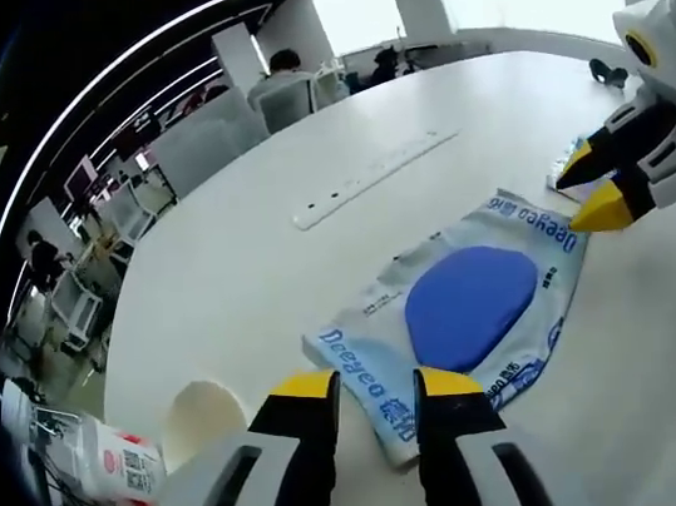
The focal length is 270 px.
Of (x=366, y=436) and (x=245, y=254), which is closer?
(x=366, y=436)

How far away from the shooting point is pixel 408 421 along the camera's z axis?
12.3 centimetres

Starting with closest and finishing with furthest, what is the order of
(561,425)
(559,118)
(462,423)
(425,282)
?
(462,423)
(561,425)
(425,282)
(559,118)

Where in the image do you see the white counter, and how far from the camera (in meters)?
(320,118), 0.731 meters

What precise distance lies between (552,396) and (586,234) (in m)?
0.13

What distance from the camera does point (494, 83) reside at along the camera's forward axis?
526 millimetres

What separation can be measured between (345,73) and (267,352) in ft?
9.09

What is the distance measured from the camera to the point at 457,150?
321mm

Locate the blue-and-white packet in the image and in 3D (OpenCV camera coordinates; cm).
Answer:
[374, 387], at (2.0, 7.9, 14.1)

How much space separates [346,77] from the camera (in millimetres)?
2070

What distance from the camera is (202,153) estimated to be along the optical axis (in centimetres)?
91.0

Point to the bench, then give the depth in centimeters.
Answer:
[255, 264], 30.8 centimeters

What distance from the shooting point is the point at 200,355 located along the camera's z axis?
0.789 ft

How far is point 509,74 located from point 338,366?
0.94m

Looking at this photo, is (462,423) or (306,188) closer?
(462,423)

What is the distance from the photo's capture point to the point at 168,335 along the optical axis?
0.29 metres

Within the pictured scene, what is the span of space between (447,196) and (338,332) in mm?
184

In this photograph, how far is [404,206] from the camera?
0.28m

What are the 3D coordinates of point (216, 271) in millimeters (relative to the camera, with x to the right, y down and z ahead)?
(-167, 24, 336)

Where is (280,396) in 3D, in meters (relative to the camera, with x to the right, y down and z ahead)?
(-0.022, 0.051, 0.083)
